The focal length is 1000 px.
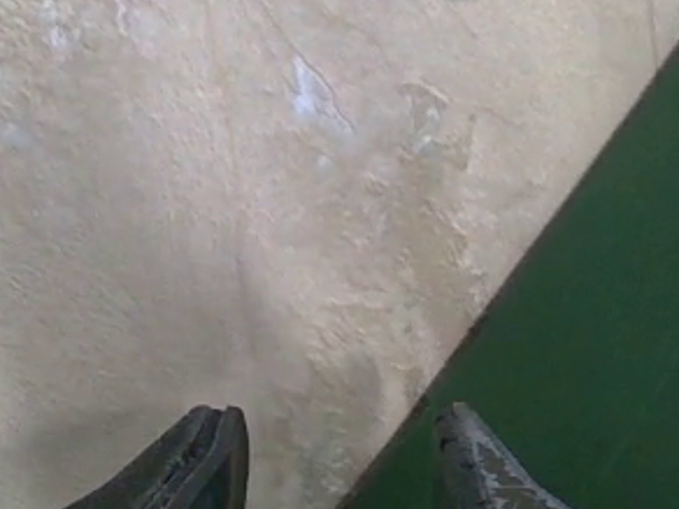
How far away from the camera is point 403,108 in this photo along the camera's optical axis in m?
0.171

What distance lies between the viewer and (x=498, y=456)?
4.66 inches

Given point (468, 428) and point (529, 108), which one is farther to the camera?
point (529, 108)

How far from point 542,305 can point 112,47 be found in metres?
0.088

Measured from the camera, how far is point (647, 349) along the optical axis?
16.2cm

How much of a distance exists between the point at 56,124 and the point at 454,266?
0.075 metres

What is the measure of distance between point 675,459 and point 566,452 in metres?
0.019

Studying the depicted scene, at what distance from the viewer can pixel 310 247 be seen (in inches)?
6.60

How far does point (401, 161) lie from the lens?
173mm

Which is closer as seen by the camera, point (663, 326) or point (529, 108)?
point (663, 326)

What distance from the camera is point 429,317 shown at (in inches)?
7.17

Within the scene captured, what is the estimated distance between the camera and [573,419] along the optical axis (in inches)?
6.41

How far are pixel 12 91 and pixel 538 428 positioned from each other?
3.83 inches

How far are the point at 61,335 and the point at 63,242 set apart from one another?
14 mm

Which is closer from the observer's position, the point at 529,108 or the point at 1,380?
the point at 1,380

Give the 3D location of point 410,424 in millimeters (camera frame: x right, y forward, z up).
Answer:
(13, 185, -31)

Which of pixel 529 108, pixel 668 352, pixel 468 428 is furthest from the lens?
pixel 529 108

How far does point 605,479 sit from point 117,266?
81mm

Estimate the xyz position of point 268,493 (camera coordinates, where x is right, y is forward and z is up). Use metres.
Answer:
(-0.012, 0.172, -0.041)

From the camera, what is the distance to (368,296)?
6.90 inches

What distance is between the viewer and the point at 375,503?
177mm

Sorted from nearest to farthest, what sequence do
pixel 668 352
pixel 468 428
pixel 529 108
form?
pixel 468 428 < pixel 668 352 < pixel 529 108

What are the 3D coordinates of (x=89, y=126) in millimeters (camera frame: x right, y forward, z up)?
(-36, 146, 18)
